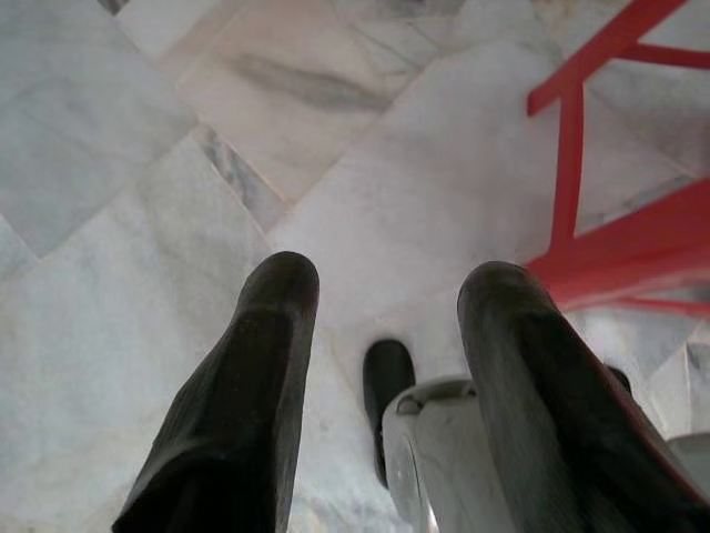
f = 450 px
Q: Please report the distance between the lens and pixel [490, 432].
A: 0.084 meters
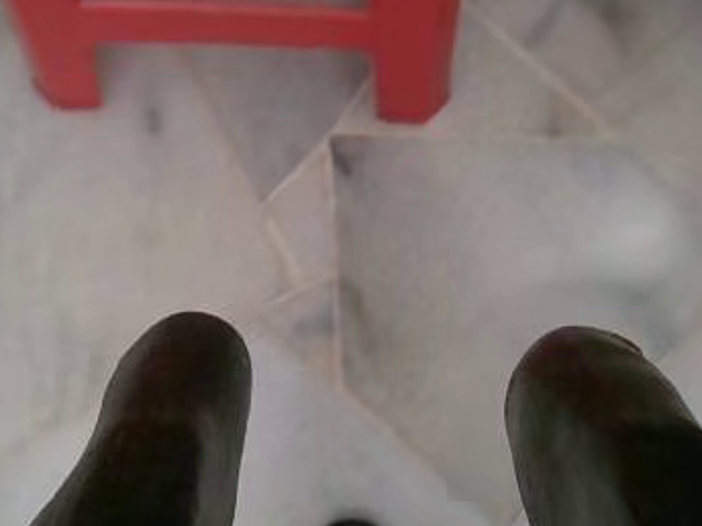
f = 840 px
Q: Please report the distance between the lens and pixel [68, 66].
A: 0.628 meters
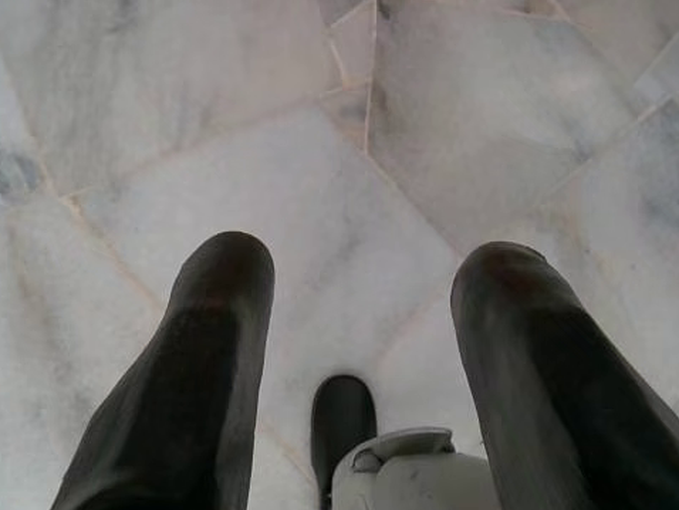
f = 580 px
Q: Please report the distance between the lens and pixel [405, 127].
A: 0.685 meters
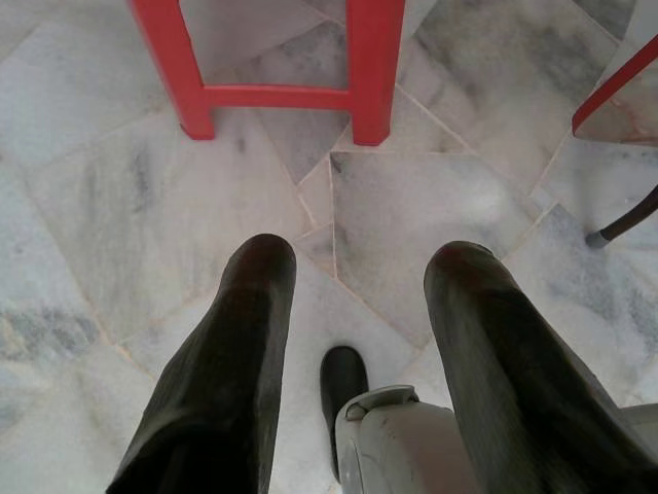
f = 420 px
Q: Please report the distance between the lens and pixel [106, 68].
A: 0.710 meters
